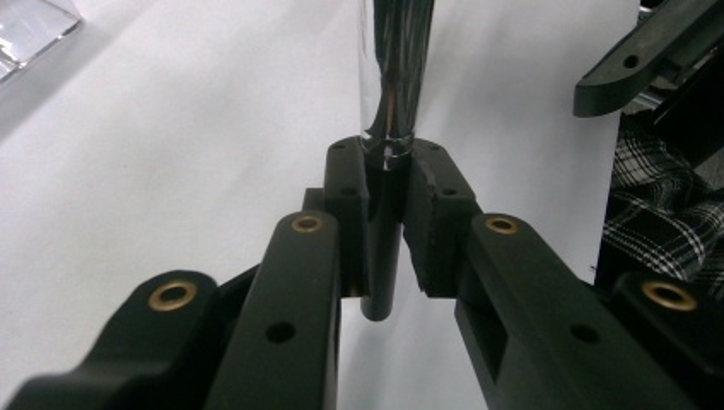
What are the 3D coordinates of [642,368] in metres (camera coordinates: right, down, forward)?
(0.036, 0.021, 0.047)

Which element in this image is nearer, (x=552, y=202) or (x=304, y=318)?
(x=304, y=318)

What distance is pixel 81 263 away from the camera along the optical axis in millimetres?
151

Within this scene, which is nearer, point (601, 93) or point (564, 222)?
point (601, 93)

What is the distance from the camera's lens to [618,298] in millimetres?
65

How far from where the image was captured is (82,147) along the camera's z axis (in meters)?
0.173

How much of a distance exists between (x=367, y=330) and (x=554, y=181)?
0.423 feet

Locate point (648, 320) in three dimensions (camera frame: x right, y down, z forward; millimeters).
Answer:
(46, 18, 59)

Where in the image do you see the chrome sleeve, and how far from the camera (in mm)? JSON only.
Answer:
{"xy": [397, 77], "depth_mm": 88}

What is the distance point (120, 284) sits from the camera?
0.149 metres

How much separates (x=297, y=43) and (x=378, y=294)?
161mm

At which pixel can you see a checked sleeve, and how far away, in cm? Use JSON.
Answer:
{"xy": [656, 222], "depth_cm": 22.2}

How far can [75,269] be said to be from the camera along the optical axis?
5.89 inches

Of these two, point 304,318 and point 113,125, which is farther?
point 113,125

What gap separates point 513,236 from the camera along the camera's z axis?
0.076 m

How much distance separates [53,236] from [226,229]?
7.0cm

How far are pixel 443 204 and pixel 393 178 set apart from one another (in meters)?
0.024

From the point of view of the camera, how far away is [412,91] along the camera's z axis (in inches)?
3.62

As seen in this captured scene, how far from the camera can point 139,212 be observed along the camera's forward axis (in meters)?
0.163
